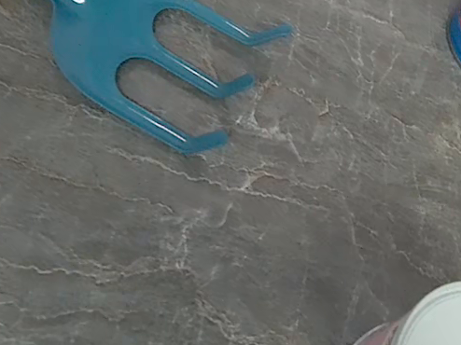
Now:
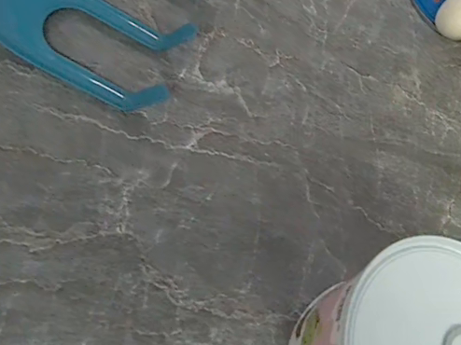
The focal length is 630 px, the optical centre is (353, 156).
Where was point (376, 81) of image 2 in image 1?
[419, 131]
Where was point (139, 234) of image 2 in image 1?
[196, 270]
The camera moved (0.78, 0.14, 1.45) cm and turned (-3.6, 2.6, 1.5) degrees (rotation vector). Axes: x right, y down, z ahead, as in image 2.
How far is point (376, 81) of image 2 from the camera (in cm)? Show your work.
Match in image 1: (419, 131)
Lens distortion: small, but non-square pixels can throw off triangulation
Estimated depth ≈ 32.4 cm
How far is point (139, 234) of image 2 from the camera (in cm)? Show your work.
Match in image 1: (196, 270)
Lens distortion: small, but non-square pixels can throw off triangulation
Estimated depth ≈ 24.8 cm
